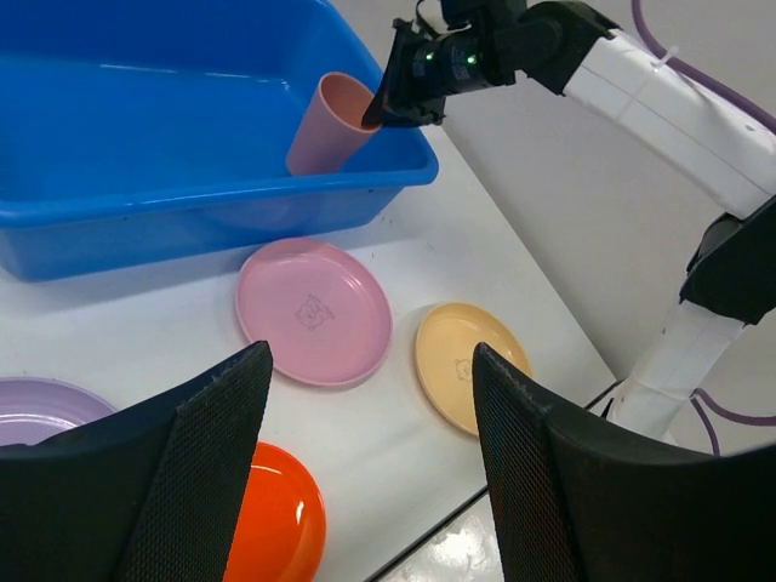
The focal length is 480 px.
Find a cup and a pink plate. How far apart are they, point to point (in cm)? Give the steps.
Cup: at (330, 133), depth ≈ 56.8 cm
Pink plate: at (308, 300), depth ≈ 58.7 cm
Difference in the image plane ≈ 20.1 cm
Depth difference = 58.7 - 56.8 = 1.9 cm
Straight-line distance = √(difference in the image plane² + depth difference²) = √(20.1² + 1.9²) = 20.2 cm
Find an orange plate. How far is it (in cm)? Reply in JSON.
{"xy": [281, 524], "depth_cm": 43.7}
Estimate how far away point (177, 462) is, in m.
0.08
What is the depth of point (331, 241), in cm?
66.2
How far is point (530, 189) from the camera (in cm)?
90.1
